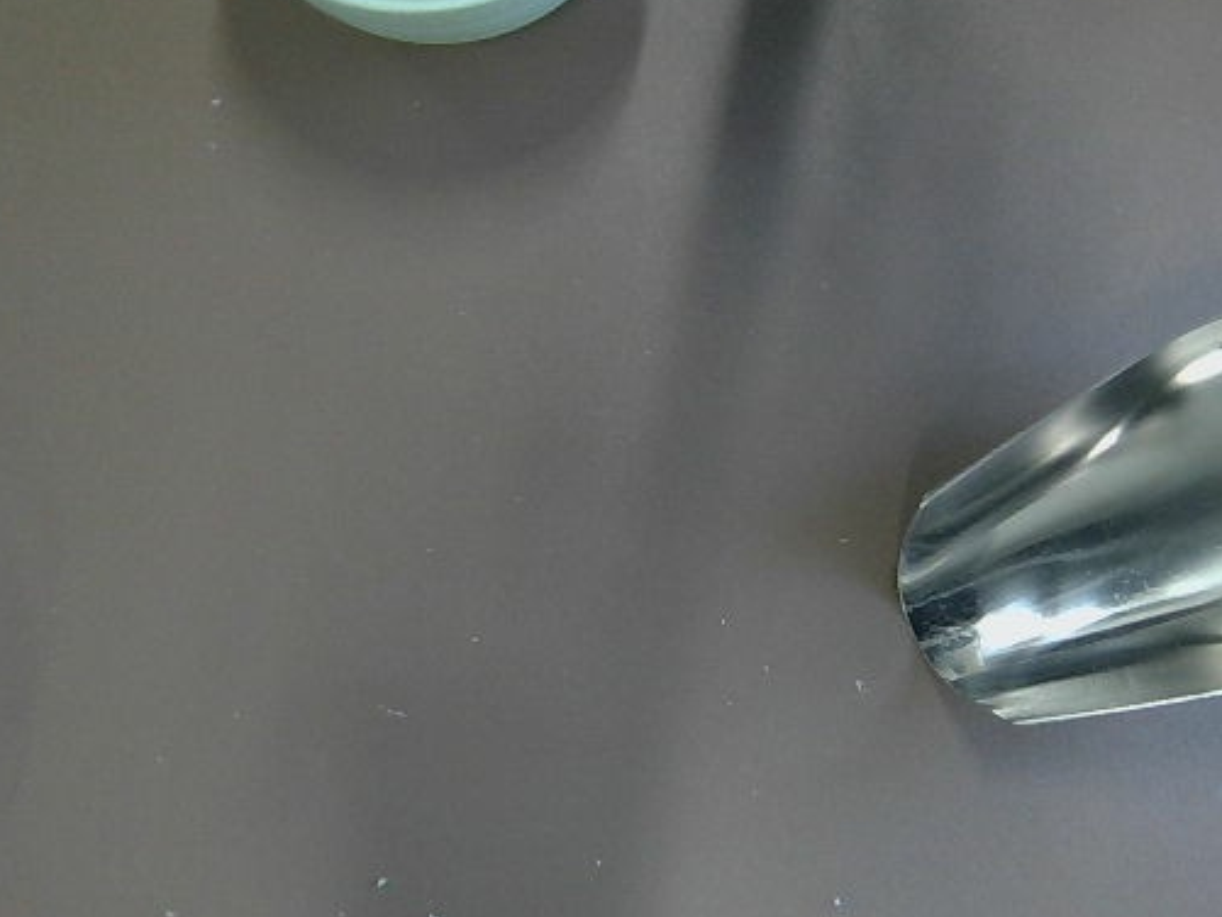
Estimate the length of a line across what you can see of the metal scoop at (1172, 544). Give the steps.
True size ≈ 9.5 cm
Opposite edges: (1142, 359), (1198, 696)
Apparent size = √((1198 - 1142)² + (696 - 359)²) = 342 px
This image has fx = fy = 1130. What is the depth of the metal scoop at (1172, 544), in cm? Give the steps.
Depth = focal length · true size / apparent size = 1130 · 9.5 / 342 = 31.4 cm
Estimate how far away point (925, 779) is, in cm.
33.2
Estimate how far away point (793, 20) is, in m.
0.352
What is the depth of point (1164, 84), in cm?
34.5
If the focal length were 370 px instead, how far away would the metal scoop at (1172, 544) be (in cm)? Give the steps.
Depth = focal length · true size / apparent size = 370 · 9.5 / 342 = 10.3 cm
